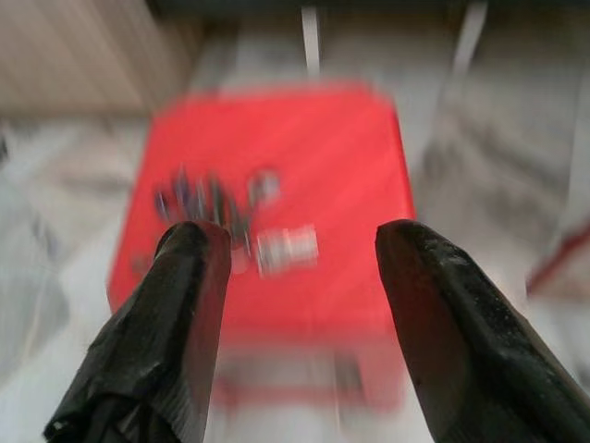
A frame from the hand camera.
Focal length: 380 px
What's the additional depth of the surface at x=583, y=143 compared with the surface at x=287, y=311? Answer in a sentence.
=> It's 55.0 cm deeper.
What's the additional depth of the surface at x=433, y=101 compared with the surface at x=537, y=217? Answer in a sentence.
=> It's 15.2 cm deeper.
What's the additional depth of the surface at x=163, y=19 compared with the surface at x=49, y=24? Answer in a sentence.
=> It's 16.3 cm deeper.
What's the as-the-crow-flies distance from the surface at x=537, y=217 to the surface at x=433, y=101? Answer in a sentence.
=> They're about 37.1 cm apart.
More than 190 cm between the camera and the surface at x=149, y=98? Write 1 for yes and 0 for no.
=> 0
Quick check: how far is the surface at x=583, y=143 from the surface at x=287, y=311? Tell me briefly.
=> About 89.2 cm apart.
